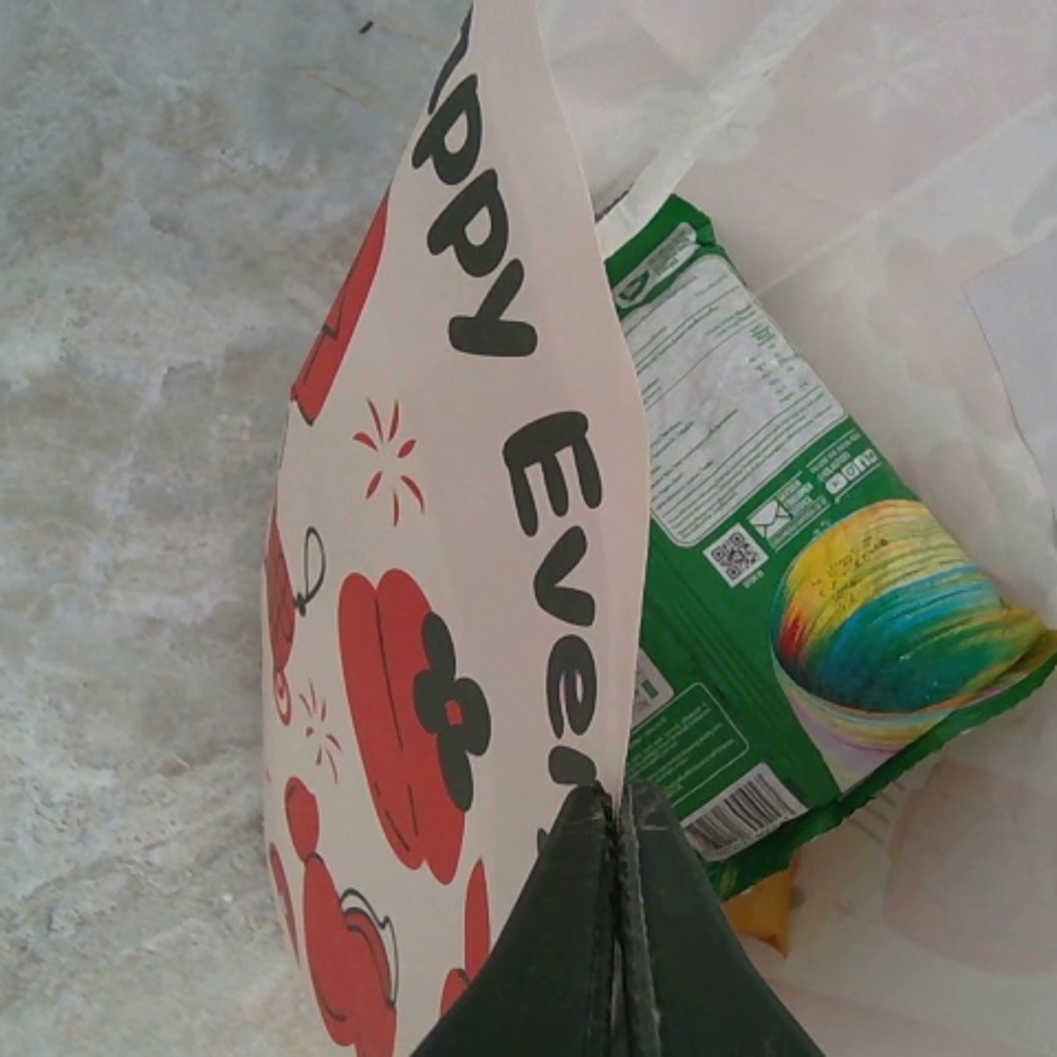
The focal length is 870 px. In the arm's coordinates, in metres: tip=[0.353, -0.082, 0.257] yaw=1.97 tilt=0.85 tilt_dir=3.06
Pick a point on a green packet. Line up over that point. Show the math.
Green packet: at (829, 639)
Going straight down, the gripper lands at: (520, 814)
Error right in the picture ~ 0.096 m
Error up in the picture ~ 0.034 m
Picture right, in the arm's axes = (cos(yaw), sin(yaw)) = (cos(1.97), sin(1.97)) = (-0.389, 0.921)
Picture up, in the arm's axes = (-sin(yaw), cos(yaw)) = (-0.921, -0.389)
Move = error right * picture right + error up * picture up = 0.096 * (-0.389, 0.921) + 0.034 * (-0.921, -0.389) = (-0.069, 0.075) m
New position = tip + move = (0.353, -0.082) + (-0.069, 0.075) = (0.284, -0.007) m
Distance to move = sqrt((-0.069)**2 + 0.075**2) = 0.102 m
Lined up already (within 0.02 m)? 0.102 >= 0.02, so no
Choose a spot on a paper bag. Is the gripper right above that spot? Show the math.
Paper bag: at (388, 727)
Going straight down, the gripper lands at: (520, 814)
Error right in the picture ~ -0.009 m
Error up in the picture ~ 0.012 m
Picture right, in the arm's axes = (cos(yaw), sin(yaw)) = (cos(1.97), sin(1.97)) = (-0.389, 0.921)
Picture up, in the arm's axes = (-sin(yaw), cos(yaw)) = (-0.921, -0.389)
Move = error right * picture right + error up * picture up = -0.009 * (-0.389, 0.921) + 0.012 * (-0.921, -0.389) = (-0.008, -0.013) m
New position = tip + move = (0.353, -0.082) + (-0.008, -0.013) = (0.345, -0.095) m
Distance to move = sqrt((-0.008)**2 + (-0.013)**2) = 0.015 m
Lined up (within 0.02 m)? 0.015 < 0.02, so yes
